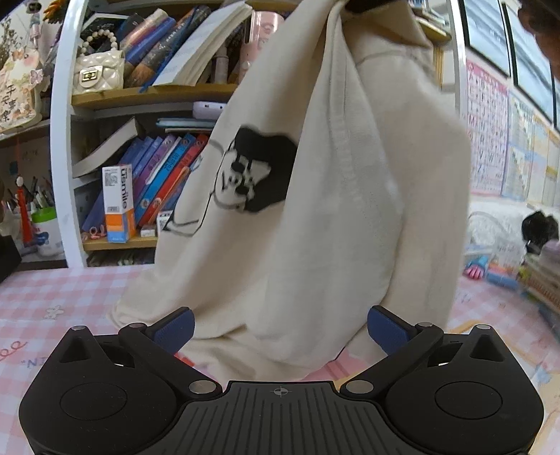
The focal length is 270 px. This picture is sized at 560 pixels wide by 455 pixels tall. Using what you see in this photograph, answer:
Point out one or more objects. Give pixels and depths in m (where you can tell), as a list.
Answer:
- cream sweatshirt (317, 197)
- pink checked tablecloth (48, 294)
- white handbag (98, 70): 0.344 m

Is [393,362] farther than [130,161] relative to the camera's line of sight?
No

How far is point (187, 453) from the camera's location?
34 mm

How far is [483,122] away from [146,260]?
1.525 m

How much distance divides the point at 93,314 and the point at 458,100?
38.26 inches

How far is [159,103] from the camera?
1.570 ft

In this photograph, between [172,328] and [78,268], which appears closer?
[172,328]

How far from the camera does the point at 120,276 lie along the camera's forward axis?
40.2 centimetres

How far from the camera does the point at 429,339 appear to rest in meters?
0.075

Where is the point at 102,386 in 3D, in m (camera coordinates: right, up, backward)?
(-0.046, -0.040, -0.048)

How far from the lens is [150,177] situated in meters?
0.498

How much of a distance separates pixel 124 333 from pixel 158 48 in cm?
55.5

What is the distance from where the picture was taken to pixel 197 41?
359 millimetres

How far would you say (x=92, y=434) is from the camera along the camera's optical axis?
3.2cm

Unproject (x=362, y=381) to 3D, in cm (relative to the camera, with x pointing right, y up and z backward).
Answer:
(2.1, -4.0, -5.8)

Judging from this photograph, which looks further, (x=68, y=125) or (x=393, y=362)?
(x=68, y=125)

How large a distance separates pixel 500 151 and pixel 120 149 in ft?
5.611

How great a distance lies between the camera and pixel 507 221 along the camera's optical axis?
33.30 inches
